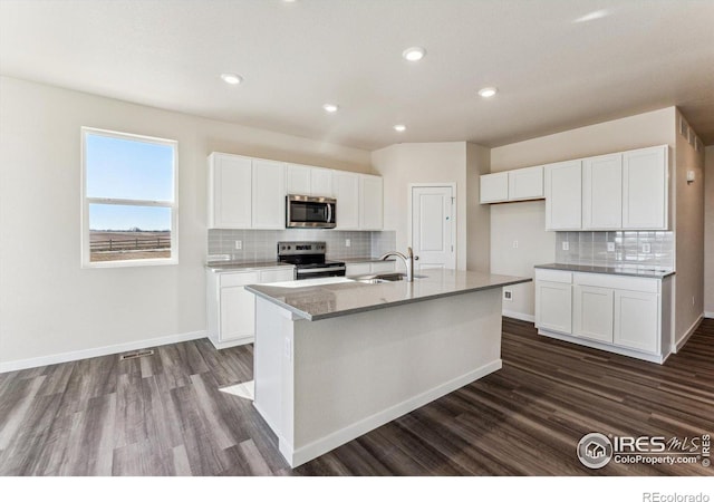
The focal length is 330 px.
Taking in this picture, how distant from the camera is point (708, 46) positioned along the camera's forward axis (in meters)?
2.45

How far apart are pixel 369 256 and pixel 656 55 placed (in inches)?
160

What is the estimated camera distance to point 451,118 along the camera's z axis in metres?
4.00

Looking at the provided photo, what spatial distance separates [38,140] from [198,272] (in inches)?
76.5

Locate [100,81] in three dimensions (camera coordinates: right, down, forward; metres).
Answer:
(-2.39, -1.58, 3.08)

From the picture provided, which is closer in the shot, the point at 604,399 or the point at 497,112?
the point at 604,399

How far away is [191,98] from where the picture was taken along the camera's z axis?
3449 millimetres

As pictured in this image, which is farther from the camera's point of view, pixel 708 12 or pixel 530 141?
pixel 530 141

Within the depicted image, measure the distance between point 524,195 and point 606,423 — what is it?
10.0 feet

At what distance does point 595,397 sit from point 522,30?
2.80m

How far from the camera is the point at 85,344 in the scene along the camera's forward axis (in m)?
3.42

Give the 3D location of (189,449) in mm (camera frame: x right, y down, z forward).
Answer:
(-993, 1171, 1955)

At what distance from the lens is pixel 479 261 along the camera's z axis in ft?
16.9

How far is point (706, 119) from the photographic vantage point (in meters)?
3.89

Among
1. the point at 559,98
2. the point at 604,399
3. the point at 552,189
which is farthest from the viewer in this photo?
the point at 552,189

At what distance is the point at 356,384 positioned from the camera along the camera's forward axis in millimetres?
2102

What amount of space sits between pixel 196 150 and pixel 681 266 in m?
5.82

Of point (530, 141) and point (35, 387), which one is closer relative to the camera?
point (35, 387)

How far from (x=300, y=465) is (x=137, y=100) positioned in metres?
3.84

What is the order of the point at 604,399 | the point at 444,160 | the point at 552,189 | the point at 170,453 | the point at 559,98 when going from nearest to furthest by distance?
the point at 170,453 < the point at 604,399 < the point at 559,98 < the point at 552,189 < the point at 444,160

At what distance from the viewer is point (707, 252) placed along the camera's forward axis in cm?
500

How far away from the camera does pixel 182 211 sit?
3.93 metres

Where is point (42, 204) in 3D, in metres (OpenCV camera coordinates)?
(-3.04, -0.45, 3.20)
